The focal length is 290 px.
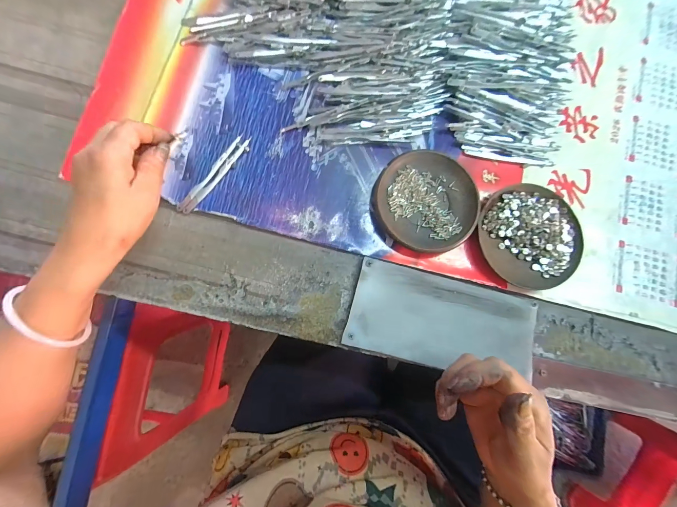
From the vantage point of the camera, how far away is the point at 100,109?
1.073 ft

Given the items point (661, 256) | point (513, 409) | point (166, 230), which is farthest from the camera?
point (661, 256)

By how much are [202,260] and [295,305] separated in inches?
4.39

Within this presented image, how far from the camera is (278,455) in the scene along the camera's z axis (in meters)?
0.350

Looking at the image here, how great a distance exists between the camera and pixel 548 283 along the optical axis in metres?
0.314

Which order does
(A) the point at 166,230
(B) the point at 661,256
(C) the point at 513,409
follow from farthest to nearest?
(B) the point at 661,256 → (A) the point at 166,230 → (C) the point at 513,409

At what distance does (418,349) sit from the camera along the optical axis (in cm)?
30.4

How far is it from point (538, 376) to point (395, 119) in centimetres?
32.2

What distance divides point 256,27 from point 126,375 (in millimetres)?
531

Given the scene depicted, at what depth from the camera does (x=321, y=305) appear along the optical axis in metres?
0.310

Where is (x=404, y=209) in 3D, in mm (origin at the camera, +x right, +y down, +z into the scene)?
(73, -49, 322)

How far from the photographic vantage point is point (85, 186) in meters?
0.227

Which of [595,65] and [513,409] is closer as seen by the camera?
[513,409]

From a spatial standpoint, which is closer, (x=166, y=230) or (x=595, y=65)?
(x=166, y=230)

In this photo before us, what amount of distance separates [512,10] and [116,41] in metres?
0.458

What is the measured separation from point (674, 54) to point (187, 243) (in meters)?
0.665

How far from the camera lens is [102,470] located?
44.3cm

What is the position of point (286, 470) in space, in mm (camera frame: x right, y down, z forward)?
(-52, 220, 292)

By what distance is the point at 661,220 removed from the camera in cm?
35.0

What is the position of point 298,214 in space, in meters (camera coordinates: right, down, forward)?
(-0.045, -0.043, 0.320)

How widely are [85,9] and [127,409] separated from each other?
562 mm

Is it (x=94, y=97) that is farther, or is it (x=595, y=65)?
(x=595, y=65)

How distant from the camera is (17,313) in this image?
0.220 meters
